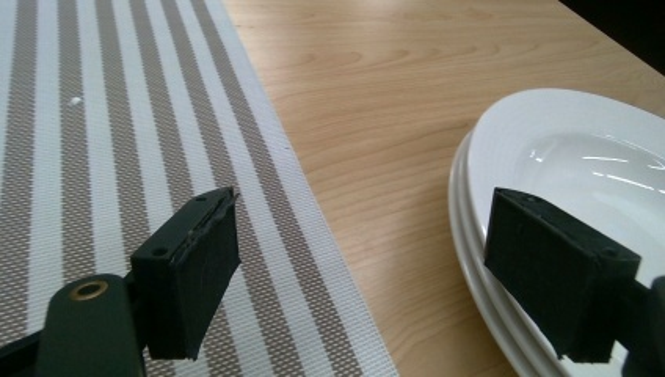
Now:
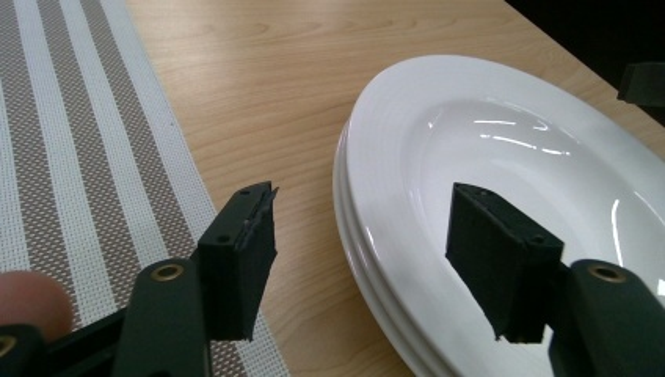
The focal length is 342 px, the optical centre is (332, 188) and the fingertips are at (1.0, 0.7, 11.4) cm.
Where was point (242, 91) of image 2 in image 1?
[343, 118]
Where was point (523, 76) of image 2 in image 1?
[629, 109]
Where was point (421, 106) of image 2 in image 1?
[528, 138]
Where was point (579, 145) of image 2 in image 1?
out of view
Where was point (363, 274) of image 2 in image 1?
[484, 295]
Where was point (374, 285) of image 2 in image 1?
[496, 306]
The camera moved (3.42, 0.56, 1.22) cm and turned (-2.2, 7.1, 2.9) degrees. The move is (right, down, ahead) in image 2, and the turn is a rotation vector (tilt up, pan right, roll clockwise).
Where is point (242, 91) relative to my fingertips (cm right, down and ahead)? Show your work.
In image 1: (343, 118)
Lens distortion: small
Corrected for the turn = (343, 118) rotated by (2.2, -7.1, -2.9) degrees = (297, 104)
Parallax in x = 297 - 242 = 55 px
Pixels from centre = 297 - 332 = -35 px
Depth = (focal length * move right - pixels from centre * move ahead) / parallax = (342 * 3.42 - (-35) * 1.22) / 55 = (1169.64 - (-42.7)) / 55 = 1212.34 / 55 = 22.0 cm
Right of the camera = (x - centre x) * depth / focal length = (242 - 332) * 22.0 / 342 = -5.8 cm
Down from the camera = (y - centre y) * depth / focal length = (91 - 188) * 22.0 / 342 = -6.2 cm
Offset = (right, down, depth) - fingertips = (-5.8, -6.2, 22.0) - (1.0, 0.7, 11.4) = (-6.8, -6.9, 10.6) cm
Between the fingers? no
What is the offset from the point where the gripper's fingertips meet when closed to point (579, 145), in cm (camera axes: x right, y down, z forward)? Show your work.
In image 1: out of view, so can't triangulate
Depth by eye: about 21.1 cm
Right of the camera: about 15.4 cm
Down from the camera: about -2.7 cm
Offset = (right, down, depth) - fingertips = (15.4, -2.7, 21.1) - (1.0, 0.7, 11.4) = (14.4, -3.4, 9.7) cm
Between the fingers? no
